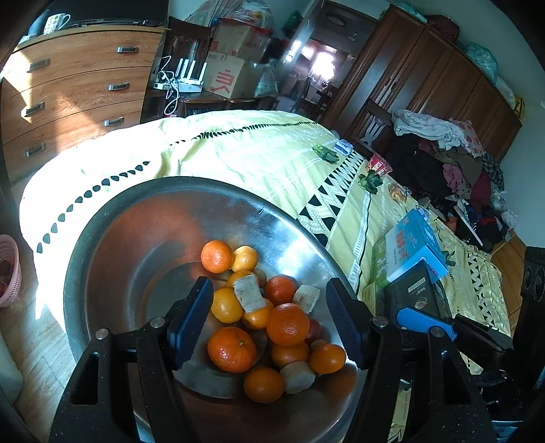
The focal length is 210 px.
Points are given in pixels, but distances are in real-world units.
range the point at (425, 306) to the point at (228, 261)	27.0 cm.
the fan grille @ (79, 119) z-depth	No fan grille in view.
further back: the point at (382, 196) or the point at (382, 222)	The point at (382, 196).
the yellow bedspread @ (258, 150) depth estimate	55.1 cm.
